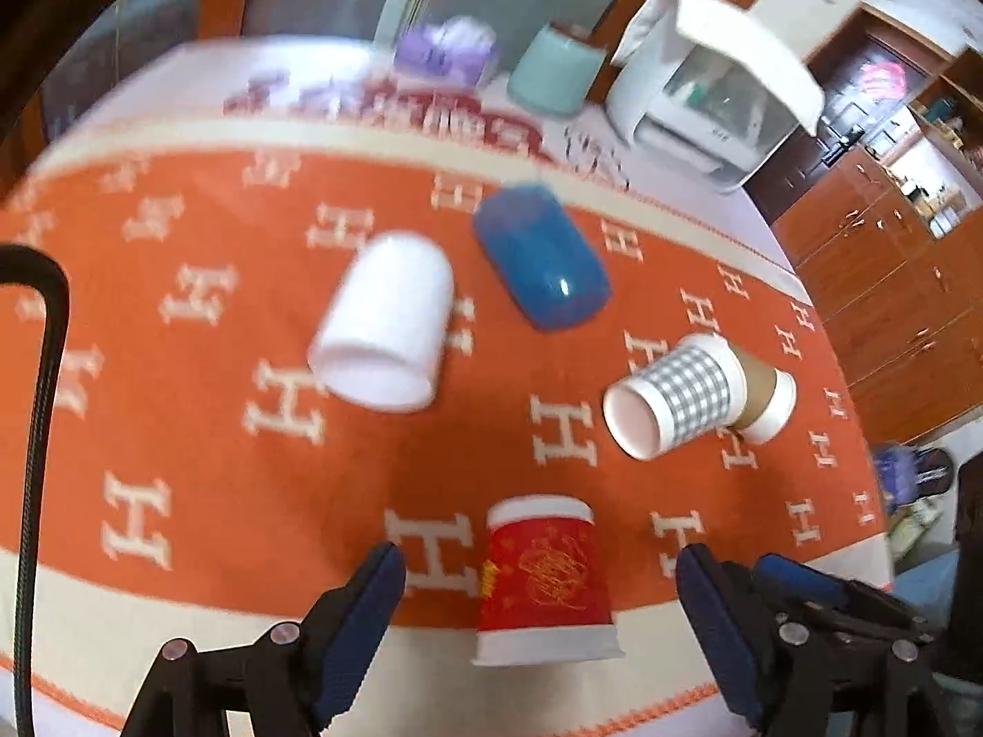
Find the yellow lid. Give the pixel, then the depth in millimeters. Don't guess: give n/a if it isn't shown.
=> n/a
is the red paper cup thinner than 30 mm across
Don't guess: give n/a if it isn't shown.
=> nope
